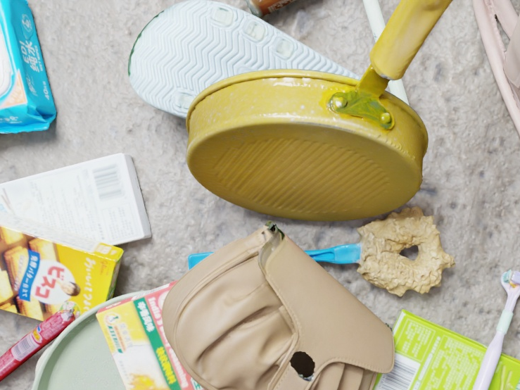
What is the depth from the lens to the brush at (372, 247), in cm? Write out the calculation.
Opposite edges: (309, 256), (419, 207)
True size across the line of sight: about 11.5 cm
Size in pixels = sqrt((419 - 309)^2 + (256 - 207)^2) = 120 px
Focal length: about 650 px
Distance from the camera = focal length * true size / size in pixels = 650 * 11.5 / 120 = 62.3 cm
